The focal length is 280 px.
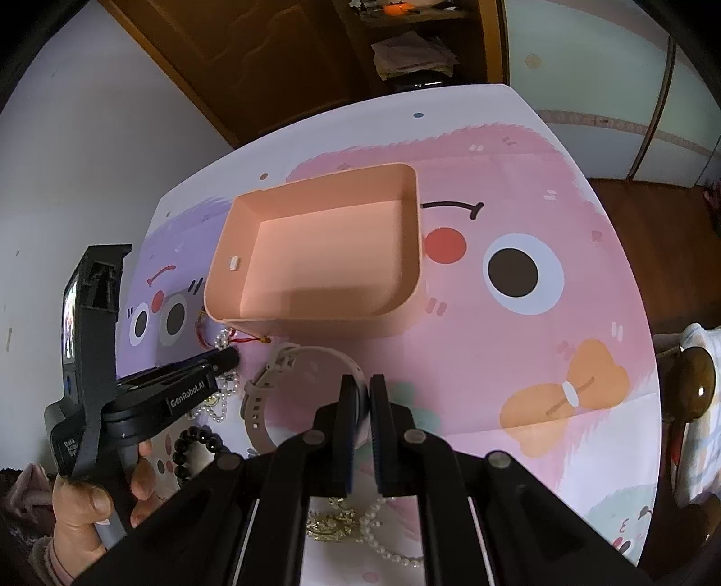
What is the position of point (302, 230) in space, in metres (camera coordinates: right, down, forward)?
(-0.056, -0.077, 0.255)

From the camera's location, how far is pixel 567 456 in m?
0.130

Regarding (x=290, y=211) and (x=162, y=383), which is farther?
(x=290, y=211)

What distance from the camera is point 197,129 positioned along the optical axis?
1.016 meters

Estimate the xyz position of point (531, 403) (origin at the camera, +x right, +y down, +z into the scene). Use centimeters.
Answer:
(11.5, 6.3, 15.3)

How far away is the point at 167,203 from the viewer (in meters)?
0.403

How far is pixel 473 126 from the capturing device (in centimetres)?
24.5

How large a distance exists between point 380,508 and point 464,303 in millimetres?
161

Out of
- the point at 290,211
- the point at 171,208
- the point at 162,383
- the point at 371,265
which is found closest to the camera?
the point at 162,383

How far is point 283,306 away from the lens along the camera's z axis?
0.767ft

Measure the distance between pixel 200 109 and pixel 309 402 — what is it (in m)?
1.621

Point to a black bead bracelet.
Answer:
(198, 442)

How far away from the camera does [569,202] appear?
0.609 feet

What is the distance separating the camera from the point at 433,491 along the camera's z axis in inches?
2.17

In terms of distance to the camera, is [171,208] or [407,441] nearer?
[407,441]

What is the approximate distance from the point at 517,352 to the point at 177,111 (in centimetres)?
158.1

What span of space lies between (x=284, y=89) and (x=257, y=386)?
1.501 meters

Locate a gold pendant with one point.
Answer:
(347, 523)

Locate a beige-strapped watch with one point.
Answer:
(271, 388)

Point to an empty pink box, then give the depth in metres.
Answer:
[325, 257], 0.236 metres

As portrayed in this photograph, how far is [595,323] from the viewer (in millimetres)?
152
